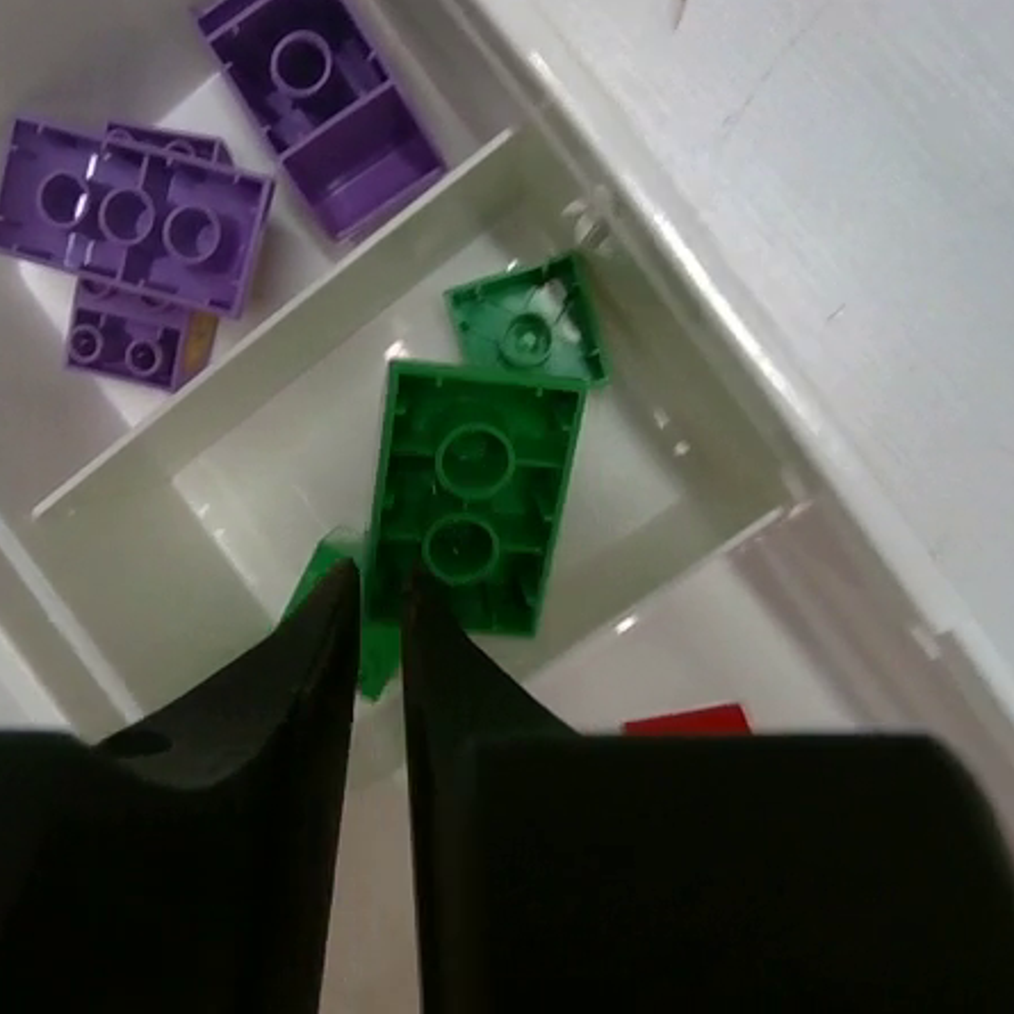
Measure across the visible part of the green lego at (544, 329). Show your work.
True span ≈ 3.2 cm
Opposite edges: (463, 350), (596, 317)
Apparent span = √((596 - 463)² + (350 - 317)²) = 137 px
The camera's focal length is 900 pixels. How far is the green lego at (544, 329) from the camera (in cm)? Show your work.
Depth = focal length · true span / apparent span = 900 · 3.2 / 137 = 21.0 cm
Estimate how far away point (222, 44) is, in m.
0.192
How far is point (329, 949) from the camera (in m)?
0.263
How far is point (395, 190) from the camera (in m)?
0.205
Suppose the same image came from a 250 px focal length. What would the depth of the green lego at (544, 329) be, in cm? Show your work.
Depth = focal length · true span / apparent span = 250 · 3.2 / 137 = 5.8 cm
